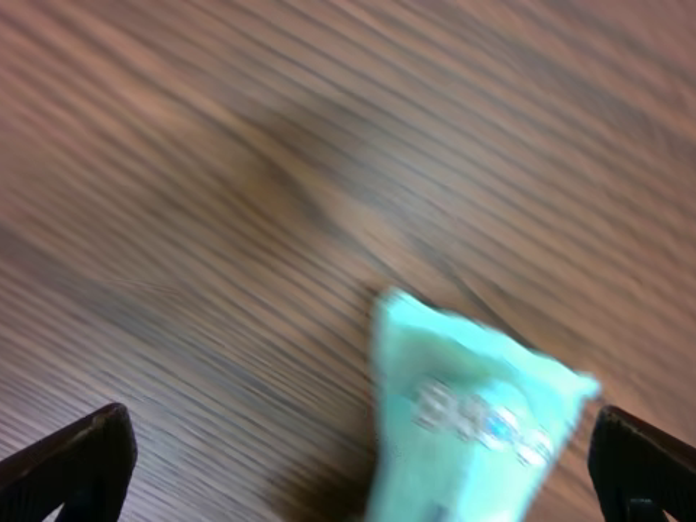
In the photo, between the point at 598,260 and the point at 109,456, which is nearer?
the point at 109,456

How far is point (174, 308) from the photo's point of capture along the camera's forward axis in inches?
6.44

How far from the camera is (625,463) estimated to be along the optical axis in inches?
3.20

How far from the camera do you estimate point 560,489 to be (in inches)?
7.35

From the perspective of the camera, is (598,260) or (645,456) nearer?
(645,456)

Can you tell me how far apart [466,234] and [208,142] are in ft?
0.313

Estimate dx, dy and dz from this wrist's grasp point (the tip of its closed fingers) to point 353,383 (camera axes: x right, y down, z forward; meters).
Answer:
(0.000, 0.010, 0.078)

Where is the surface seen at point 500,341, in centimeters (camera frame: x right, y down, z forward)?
(5.8, 3.0, 17.6)

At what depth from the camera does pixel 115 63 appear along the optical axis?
0.152 metres

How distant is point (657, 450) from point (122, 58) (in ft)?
0.571

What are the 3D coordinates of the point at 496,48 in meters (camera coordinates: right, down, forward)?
(0.053, -0.075, 0.164)

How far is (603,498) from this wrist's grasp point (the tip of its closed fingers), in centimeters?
4.9

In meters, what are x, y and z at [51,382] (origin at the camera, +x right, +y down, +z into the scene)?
(-0.101, 0.041, 0.162)

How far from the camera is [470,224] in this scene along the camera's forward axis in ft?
0.559

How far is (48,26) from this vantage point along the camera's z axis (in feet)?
0.489

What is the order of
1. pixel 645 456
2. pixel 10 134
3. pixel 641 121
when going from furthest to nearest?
pixel 641 121 → pixel 10 134 → pixel 645 456

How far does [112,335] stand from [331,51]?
0.401ft

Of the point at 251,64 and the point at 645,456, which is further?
the point at 251,64

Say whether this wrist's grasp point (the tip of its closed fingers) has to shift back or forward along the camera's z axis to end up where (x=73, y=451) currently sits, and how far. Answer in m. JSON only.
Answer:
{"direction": "back", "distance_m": 0.018}

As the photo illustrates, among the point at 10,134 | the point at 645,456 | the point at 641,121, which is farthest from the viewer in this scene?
the point at 641,121

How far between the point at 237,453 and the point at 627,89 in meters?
0.197

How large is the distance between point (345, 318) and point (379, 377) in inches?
1.02

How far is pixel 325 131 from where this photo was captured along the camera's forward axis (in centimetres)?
16.1

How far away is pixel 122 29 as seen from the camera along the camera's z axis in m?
0.151

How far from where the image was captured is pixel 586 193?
0.174m

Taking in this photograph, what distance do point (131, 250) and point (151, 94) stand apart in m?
0.052

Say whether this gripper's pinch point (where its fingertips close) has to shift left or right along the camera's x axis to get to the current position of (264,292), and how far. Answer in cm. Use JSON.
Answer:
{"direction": "left", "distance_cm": 3.1}
